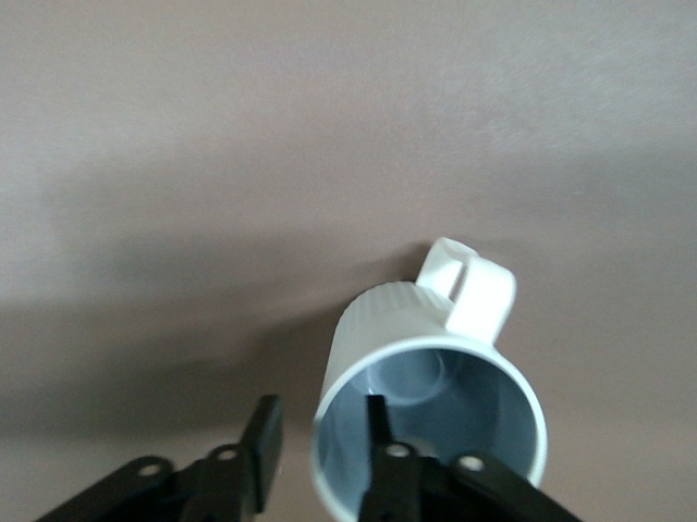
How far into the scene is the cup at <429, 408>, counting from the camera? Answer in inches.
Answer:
8.5 inches.
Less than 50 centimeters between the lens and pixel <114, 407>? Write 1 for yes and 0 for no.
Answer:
1
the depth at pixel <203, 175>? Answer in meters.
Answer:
0.215 meters.
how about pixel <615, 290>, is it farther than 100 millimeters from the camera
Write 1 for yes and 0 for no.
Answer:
1
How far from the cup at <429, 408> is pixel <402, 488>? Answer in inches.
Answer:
4.9 inches.
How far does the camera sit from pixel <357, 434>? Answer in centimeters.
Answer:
17.5 centimeters.
